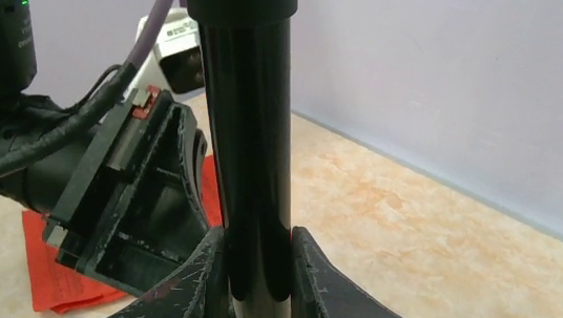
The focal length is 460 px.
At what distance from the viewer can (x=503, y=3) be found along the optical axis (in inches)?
21.58

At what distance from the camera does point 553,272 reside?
1.748ft

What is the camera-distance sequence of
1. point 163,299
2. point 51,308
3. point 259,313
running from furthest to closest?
point 51,308 → point 259,313 → point 163,299

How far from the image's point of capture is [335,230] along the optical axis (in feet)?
1.95

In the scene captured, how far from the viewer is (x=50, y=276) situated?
526mm

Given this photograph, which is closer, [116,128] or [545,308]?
[116,128]

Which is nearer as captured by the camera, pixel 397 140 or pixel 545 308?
pixel 545 308

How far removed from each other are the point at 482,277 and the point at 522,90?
0.24m

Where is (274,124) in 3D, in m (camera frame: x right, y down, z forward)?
(-0.002, -0.008, 0.105)

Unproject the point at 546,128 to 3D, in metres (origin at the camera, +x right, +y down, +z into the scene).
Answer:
(0.331, -0.038, 0.570)

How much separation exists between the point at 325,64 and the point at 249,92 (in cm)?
71.0

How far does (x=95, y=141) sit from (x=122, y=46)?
2.187 feet

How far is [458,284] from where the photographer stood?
518mm

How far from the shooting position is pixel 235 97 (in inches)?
3.90

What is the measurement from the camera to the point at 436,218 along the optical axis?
1.998 feet

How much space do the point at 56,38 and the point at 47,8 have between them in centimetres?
4.7

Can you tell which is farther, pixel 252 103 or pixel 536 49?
pixel 536 49

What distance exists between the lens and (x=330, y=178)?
0.68 metres

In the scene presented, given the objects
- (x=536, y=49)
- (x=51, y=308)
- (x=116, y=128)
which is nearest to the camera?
(x=116, y=128)

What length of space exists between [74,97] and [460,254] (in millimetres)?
670

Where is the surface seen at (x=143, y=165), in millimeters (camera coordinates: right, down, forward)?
(-65, 3, 213)

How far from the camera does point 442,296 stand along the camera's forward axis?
1.659 feet

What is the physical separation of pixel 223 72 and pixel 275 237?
0.05 meters
